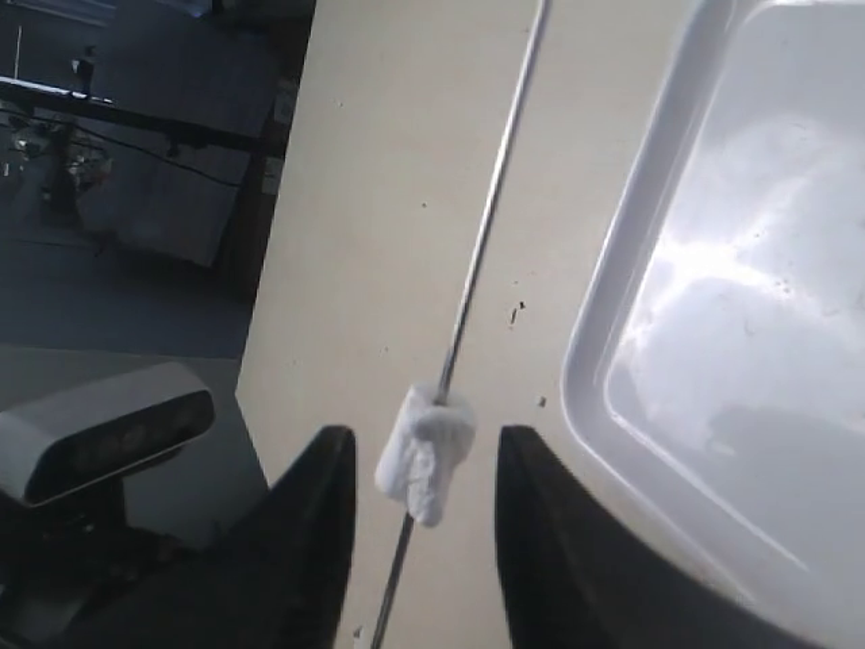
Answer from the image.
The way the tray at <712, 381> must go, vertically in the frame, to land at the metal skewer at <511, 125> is up.
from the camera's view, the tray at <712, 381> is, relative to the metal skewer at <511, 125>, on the right.
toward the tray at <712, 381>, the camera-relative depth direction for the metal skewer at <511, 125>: closer
